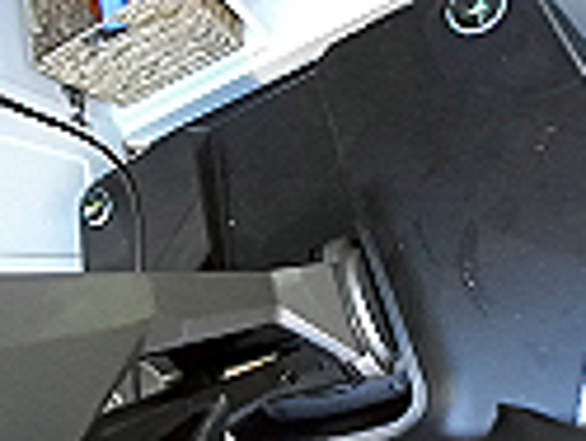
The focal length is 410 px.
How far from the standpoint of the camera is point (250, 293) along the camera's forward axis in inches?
9.14

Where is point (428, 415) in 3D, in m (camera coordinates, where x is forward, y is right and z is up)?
(0.357, 0.119, -0.171)

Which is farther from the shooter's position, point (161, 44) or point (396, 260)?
point (161, 44)

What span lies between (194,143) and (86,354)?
0.456 meters

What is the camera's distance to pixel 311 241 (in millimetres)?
468

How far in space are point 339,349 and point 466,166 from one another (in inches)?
8.54

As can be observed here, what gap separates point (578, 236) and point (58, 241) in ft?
2.288

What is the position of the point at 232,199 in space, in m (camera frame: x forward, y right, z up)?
(0.542, -0.080, 0.028)

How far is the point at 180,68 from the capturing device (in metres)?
0.763

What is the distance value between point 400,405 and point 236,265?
0.791ft

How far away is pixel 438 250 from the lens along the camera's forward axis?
15.08 inches

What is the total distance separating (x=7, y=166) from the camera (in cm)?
61.3

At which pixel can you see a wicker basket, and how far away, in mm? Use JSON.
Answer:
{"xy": [128, 39], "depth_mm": 657}

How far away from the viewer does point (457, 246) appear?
14.86 inches

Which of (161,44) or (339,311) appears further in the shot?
(161,44)

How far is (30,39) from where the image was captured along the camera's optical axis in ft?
2.317

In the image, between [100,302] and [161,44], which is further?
[161,44]

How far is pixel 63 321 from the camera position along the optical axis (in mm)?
126
